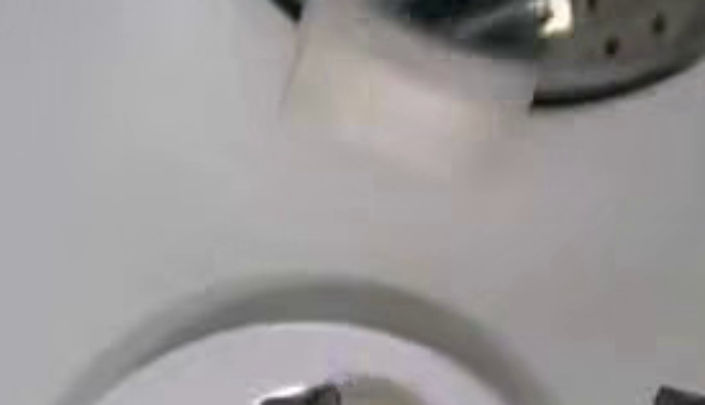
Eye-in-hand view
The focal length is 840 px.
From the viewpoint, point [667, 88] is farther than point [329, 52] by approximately 21.3 cm.
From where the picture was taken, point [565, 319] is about 48.4 cm away.
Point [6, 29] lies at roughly 48.2 cm from the camera.
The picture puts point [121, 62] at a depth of 48.4 cm.
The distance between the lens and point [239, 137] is 48.3 cm.
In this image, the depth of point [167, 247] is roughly 47.5 cm.
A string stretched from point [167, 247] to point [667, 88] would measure 31.1 cm.
